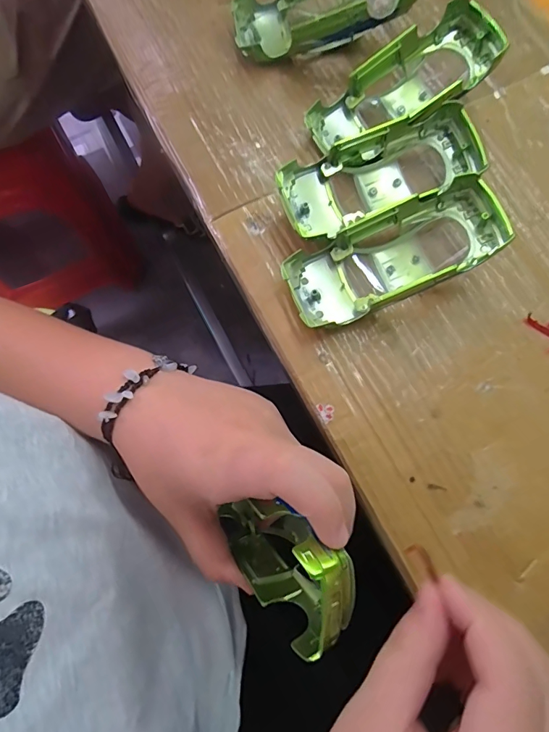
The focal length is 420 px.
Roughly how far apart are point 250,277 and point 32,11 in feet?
1.884

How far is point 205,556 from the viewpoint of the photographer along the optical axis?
225 millimetres

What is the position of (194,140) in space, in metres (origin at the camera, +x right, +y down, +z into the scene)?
(-0.058, -0.163, 0.307)

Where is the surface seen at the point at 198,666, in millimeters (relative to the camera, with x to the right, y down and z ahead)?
(-51, 200, 283)

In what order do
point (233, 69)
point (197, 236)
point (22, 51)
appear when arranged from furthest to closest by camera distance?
point (197, 236)
point (22, 51)
point (233, 69)

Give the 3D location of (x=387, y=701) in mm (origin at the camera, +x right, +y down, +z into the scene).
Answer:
(42, 126, 160)

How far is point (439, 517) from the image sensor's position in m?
0.246

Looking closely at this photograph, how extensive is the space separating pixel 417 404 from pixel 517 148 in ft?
0.693

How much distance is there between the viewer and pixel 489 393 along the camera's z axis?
26.5 centimetres

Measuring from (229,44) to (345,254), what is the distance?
0.200 meters

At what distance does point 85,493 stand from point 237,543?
0.091 meters

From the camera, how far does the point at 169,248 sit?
100.8 centimetres

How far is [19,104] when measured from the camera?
60.2 centimetres

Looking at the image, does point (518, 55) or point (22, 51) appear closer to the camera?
point (518, 55)

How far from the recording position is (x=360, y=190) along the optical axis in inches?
11.54

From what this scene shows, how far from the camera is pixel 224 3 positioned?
1.110 feet

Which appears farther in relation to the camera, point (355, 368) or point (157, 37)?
point (157, 37)

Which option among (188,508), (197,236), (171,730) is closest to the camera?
(188,508)

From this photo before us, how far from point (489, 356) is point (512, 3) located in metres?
0.298

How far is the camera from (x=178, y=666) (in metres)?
0.267

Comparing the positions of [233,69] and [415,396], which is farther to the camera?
[233,69]

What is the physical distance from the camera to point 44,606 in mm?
205

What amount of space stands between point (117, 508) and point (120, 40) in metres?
0.349
